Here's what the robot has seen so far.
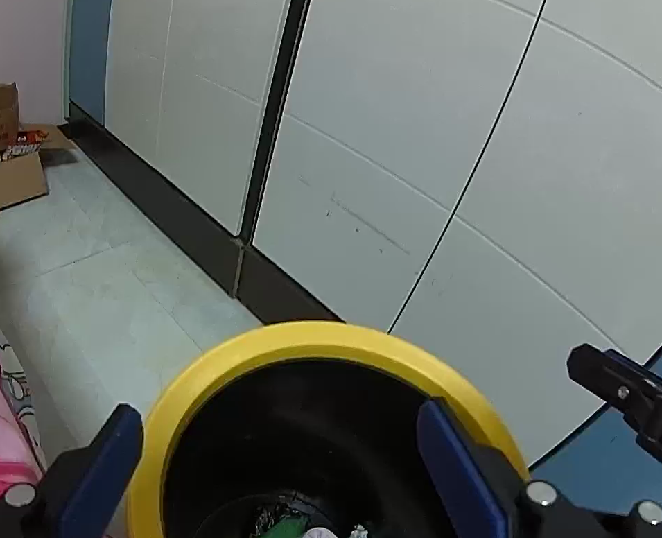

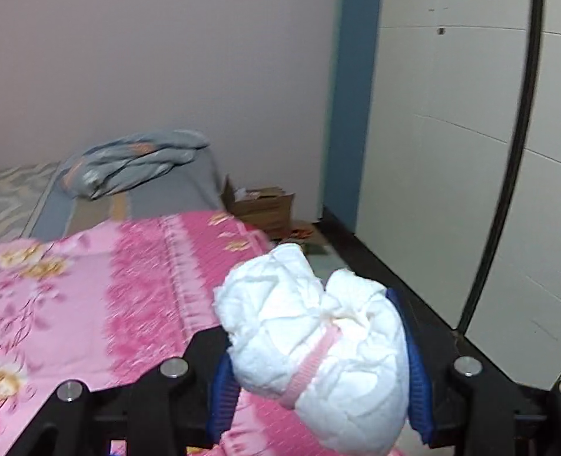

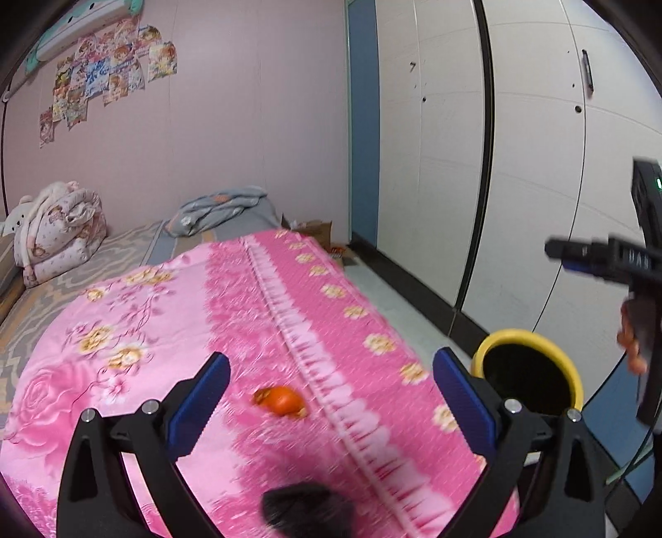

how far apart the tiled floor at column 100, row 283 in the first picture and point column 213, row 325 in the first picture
12.7 in

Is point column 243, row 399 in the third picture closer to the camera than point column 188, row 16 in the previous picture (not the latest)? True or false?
true

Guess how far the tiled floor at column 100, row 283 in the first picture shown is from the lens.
38.3 in

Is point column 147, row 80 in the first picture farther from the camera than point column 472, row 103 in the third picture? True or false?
true

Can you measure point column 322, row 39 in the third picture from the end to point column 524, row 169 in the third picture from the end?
14.9 in

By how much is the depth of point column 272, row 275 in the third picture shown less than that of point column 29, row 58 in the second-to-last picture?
25.3 in

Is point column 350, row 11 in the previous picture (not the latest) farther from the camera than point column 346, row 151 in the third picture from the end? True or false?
true

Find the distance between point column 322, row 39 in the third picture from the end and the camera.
25.0 in

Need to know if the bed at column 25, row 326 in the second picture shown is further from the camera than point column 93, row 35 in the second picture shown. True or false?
false

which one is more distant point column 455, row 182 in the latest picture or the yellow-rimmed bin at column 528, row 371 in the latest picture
point column 455, row 182 in the latest picture

